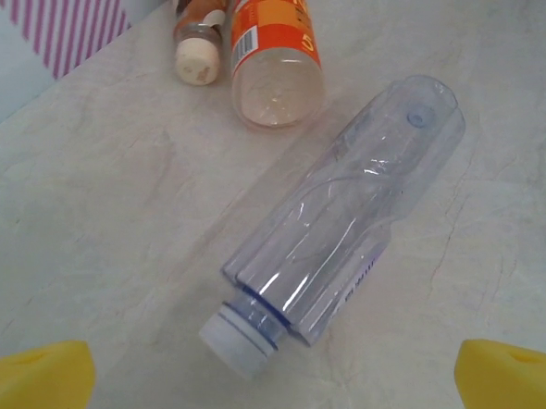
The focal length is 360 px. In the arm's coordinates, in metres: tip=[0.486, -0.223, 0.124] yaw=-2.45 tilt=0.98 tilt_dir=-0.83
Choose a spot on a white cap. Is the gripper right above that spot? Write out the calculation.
White cap: pixel (241, 346)
Going straight down, the gripper lands at: (288, 395)
Error right in the image ≈ -0.018 m
Error up in the image ≈ 0.015 m
Image right, in the arm's axes = (cos(yaw), sin(yaw)) = (cos(-2.45), sin(-2.45)) = (-0.770, -0.638)
Image up, in the arm's axes = (-sin(yaw), cos(yaw)) = (0.638, -0.770)
Move = error right · image right + error up · image up = -0.018 · (-0.770, -0.638) + 0.015 · (0.638, -0.770) = (0.023, 0.000) m
Goal = tip + move = (0.486, -0.223) + (0.023, 0.000) = (0.509, -0.223) m
Length of the move = √(0.023² + 0.000²) = 0.023 m
Lined up (within 0.02 m)? 0.023 ≥ 0.02, so no
